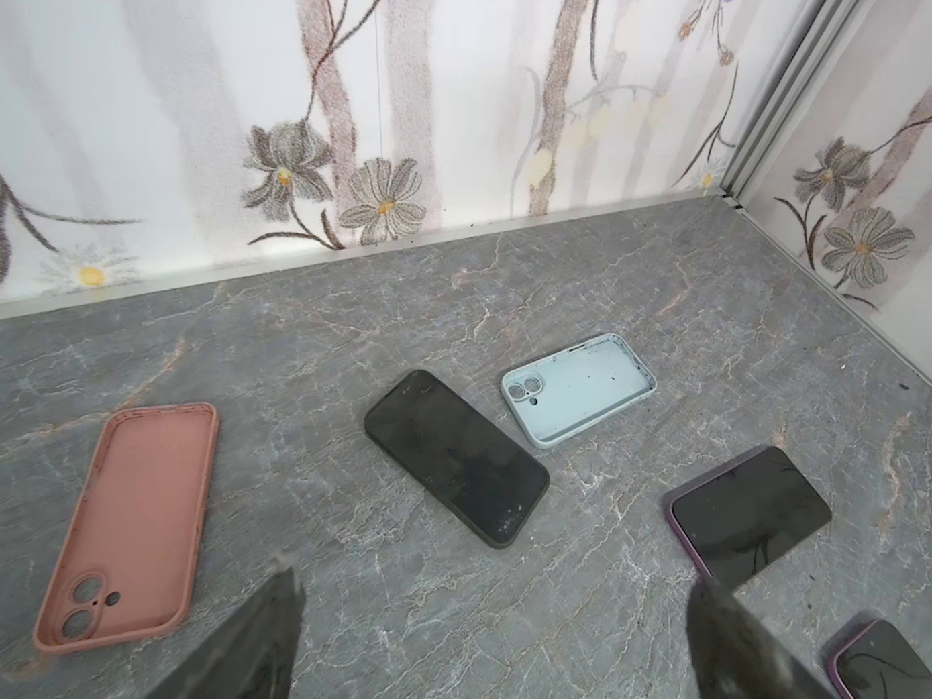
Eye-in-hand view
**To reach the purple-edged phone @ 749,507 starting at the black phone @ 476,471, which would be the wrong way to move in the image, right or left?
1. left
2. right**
1.

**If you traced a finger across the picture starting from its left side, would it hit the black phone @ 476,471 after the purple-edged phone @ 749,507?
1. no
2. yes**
1.

